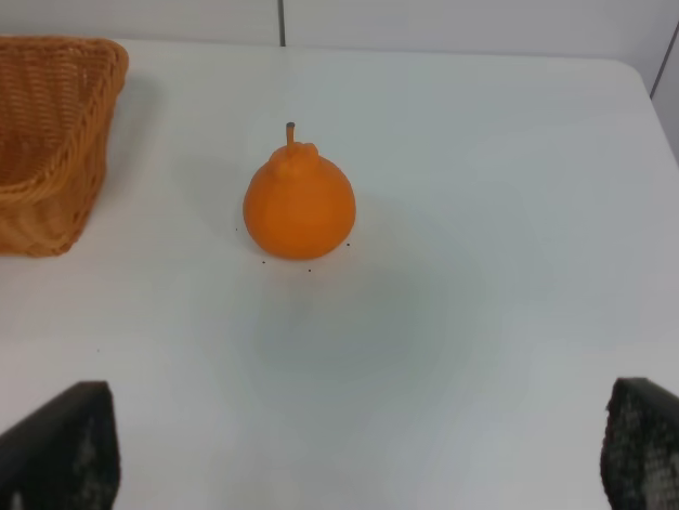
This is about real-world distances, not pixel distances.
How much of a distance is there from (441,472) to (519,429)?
5.8cm

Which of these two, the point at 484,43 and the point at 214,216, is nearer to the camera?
the point at 214,216

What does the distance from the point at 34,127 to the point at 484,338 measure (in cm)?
42.3

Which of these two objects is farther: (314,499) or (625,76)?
(625,76)

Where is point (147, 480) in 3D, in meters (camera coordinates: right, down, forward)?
(-0.112, 0.131, 0.387)

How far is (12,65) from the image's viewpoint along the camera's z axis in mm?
557

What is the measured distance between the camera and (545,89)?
64.6 cm

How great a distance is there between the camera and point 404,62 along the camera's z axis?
2.228 feet

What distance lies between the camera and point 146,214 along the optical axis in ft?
1.744

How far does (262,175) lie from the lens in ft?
1.537

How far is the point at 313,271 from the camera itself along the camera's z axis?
492 millimetres

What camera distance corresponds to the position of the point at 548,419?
0.413 m

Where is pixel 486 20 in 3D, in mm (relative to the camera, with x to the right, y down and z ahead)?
(147, -235, 665)

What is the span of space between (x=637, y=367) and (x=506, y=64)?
35.8 cm

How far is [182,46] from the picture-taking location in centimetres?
69.7

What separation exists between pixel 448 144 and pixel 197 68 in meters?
0.268

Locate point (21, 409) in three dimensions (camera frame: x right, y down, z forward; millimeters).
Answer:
(-200, 97, 419)

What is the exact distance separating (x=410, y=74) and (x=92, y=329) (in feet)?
1.292

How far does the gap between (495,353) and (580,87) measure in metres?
0.335

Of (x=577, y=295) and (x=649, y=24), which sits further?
(x=649, y=24)

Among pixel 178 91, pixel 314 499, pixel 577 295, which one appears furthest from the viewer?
pixel 178 91

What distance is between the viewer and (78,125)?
0.477m

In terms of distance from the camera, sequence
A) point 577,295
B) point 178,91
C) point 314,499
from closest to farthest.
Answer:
point 314,499, point 577,295, point 178,91
